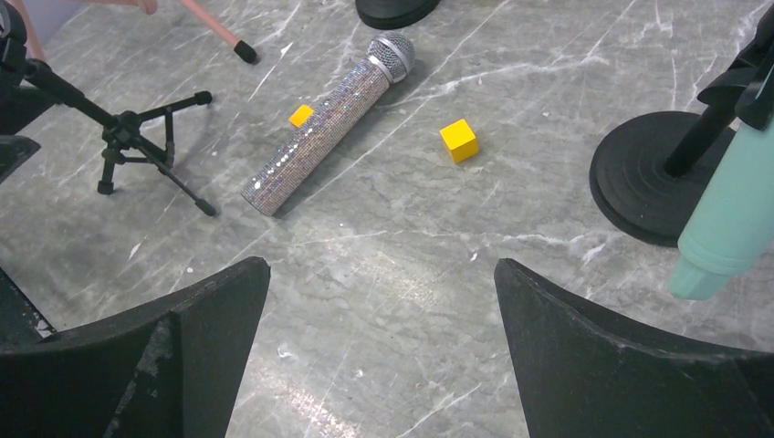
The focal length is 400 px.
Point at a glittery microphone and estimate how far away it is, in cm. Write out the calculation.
Location: (324, 128)
Endpoints: (256, 209), (407, 38)
Size in the image = sqrt((407 - 256)^2 + (209 - 38)^2) = 228 px
Actual size: about 22.5 cm
Distance = focal length * actual size / size in the image = 400 * 22.5 / 228 = 39.5 cm
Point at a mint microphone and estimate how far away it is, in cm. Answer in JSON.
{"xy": [730, 219], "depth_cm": 17.8}
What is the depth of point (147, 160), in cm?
46.0
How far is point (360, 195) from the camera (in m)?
0.39
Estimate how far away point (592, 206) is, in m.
0.33
